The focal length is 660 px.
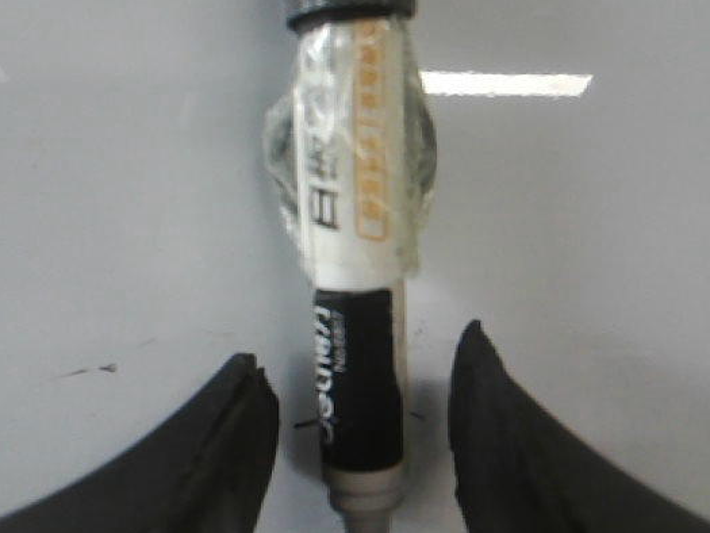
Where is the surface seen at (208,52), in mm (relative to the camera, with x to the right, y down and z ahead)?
(-26, -39, 120)

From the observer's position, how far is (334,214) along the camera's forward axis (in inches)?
4.02

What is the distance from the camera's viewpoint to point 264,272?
0.421 ft

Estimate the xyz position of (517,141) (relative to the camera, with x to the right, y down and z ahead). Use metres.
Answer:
(0.031, -0.024, 0.126)

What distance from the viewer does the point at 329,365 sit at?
0.108 meters

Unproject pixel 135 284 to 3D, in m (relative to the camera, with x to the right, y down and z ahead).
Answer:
(-0.042, 0.003, 0.127)

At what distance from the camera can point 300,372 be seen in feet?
0.436

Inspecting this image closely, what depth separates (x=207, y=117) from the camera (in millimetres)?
122

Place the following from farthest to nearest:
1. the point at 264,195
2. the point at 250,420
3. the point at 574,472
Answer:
1. the point at 264,195
2. the point at 250,420
3. the point at 574,472

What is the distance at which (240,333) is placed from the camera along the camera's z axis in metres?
0.130

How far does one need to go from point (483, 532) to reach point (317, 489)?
0.143 feet

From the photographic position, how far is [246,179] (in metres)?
0.124

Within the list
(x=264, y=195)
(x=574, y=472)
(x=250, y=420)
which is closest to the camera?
(x=574, y=472)

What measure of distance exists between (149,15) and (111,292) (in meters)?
0.051

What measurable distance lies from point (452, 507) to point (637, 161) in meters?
0.080

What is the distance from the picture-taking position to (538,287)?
132mm

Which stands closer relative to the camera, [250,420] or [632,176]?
[250,420]

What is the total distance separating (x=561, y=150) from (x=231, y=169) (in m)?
0.063

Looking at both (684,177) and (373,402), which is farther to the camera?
(684,177)

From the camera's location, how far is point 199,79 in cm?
12.0

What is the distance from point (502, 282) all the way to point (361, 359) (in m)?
0.040

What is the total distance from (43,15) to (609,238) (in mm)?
112

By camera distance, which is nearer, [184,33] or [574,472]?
[574,472]
